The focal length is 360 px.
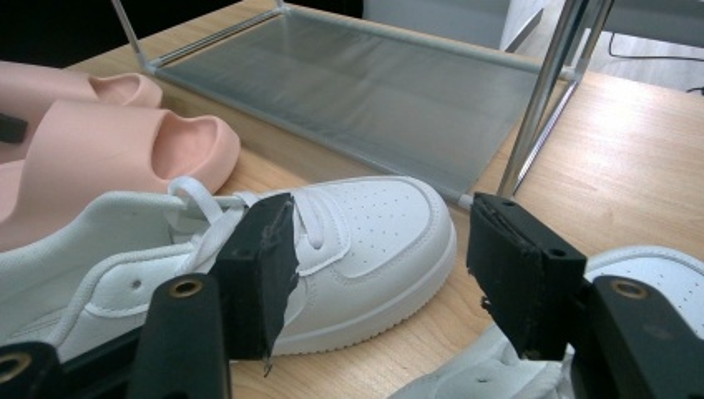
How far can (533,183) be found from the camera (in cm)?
30.5

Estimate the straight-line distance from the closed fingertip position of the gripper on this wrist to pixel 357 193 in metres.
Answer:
0.11

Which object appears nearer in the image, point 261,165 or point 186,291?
point 186,291

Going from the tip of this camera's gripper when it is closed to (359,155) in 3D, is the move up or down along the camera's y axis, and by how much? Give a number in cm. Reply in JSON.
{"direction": "up", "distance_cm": 4.7}

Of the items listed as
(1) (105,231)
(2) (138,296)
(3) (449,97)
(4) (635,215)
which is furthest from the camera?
(3) (449,97)

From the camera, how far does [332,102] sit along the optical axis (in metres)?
0.40

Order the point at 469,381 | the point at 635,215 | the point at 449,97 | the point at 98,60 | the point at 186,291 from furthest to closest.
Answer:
the point at 98,60 → the point at 449,97 → the point at 635,215 → the point at 469,381 → the point at 186,291

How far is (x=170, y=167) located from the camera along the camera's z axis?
1.036ft

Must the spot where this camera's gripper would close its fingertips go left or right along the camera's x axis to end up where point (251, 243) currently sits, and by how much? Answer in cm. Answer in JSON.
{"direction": "left", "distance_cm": 3.0}

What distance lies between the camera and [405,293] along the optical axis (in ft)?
0.67

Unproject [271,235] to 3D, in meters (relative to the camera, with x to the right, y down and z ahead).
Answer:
(-0.018, 0.008, 0.081)

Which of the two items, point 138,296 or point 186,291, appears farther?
point 138,296

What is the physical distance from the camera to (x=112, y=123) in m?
0.27

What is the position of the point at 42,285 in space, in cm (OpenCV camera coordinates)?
(-16.8, 4.7, 19.4)

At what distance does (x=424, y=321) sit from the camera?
224 mm

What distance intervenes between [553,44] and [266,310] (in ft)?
0.63

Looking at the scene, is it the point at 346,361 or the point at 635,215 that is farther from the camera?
the point at 635,215

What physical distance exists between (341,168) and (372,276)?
6.12 inches

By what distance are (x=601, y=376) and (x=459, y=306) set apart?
174 mm

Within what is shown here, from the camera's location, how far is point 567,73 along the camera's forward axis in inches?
16.39

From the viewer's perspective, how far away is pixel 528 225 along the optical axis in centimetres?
8.3

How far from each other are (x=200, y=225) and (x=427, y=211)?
12.6 cm

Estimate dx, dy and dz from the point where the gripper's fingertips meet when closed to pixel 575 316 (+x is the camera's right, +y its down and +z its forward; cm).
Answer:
(3.5, 1.6, -4.3)

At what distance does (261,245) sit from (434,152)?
0.922 feet

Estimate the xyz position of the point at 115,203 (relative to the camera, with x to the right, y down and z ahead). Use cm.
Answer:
(-11.0, 0.2, 16.7)

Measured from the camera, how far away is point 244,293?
0.07 meters

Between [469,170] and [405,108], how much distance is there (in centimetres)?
11.1
